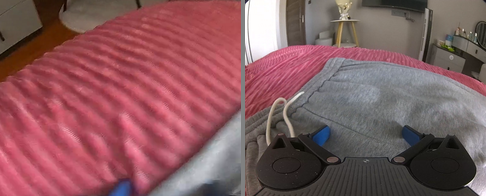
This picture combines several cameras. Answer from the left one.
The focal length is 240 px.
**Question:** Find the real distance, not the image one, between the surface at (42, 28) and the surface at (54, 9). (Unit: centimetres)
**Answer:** 18.4 cm

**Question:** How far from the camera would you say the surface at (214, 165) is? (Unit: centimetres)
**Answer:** 13.8 cm

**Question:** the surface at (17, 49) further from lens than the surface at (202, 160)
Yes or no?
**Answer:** yes

